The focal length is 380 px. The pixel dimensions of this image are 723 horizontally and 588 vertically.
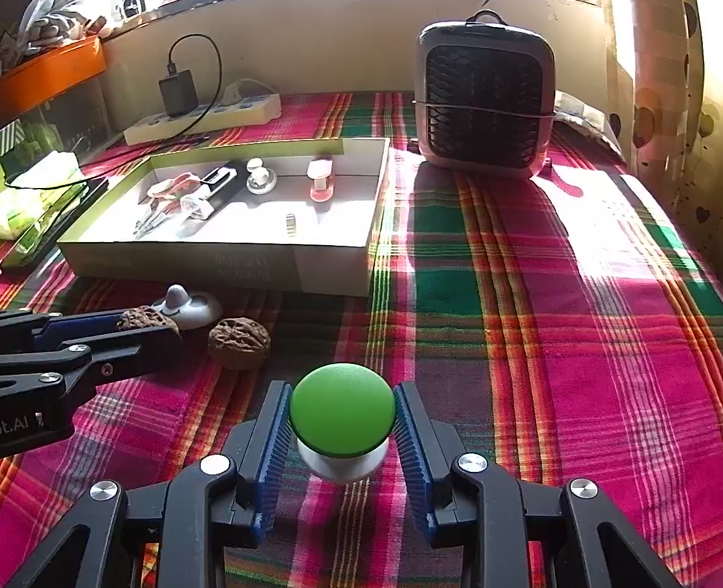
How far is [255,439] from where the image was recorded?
8.7 centimetres

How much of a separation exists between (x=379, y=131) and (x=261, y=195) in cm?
18.3

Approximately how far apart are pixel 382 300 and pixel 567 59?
0.554m

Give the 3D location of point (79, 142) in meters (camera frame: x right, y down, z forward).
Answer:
(-0.496, -0.272, 0.492)

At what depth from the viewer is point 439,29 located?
0.791ft

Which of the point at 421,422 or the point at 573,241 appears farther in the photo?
the point at 573,241

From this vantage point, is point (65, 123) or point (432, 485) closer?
point (432, 485)

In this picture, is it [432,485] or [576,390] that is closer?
[432,485]

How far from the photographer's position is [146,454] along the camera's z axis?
144 millimetres

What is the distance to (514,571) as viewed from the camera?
0.156ft

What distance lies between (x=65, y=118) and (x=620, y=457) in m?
0.790

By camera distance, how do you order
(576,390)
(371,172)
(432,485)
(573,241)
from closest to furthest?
(432,485)
(576,390)
(573,241)
(371,172)

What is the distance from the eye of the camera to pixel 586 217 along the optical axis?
264mm

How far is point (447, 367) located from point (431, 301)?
0.144 ft

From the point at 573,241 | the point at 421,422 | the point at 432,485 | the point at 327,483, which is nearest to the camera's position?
the point at 432,485

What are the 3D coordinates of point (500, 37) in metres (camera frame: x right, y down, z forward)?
(0.109, -0.194, 0.225)

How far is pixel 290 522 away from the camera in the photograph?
12.5 cm

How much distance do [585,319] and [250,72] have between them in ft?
1.971

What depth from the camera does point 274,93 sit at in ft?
1.795

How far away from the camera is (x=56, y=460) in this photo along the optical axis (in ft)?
0.445

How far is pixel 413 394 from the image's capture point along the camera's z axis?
111 mm

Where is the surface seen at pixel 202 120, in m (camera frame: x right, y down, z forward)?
(-0.221, -0.245, 0.458)

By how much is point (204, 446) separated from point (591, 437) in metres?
0.176
